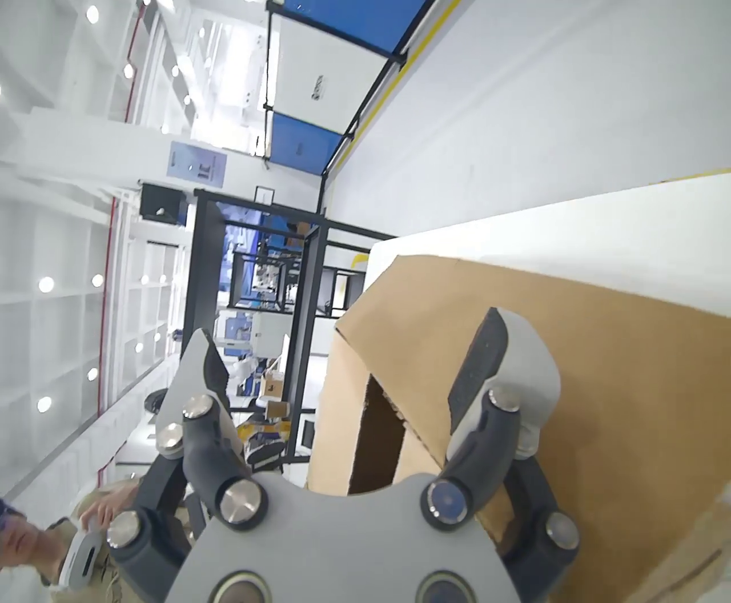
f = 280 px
**Which one is more in the foreground, pixel x=482, y=107 or pixel x=97, y=131?**
pixel x=482, y=107

**Which one is more in the foreground, pixel x=514, y=365 or pixel x=581, y=151?**
pixel x=514, y=365

**Which one is more in the foreground, pixel x=457, y=101 or pixel x=375, y=4?**
pixel x=457, y=101

**camera to pixel x=287, y=39 distance pls
In feet, please. Number only.**
7.3

**Estimate how far pixel x=581, y=151 lies from pixel x=457, y=101 in the physical scene. In feet, please. Number only.**
3.2

**How far are pixel x=514, y=365 and pixel x=287, y=39 from each other in feet? Number only.**
10.4

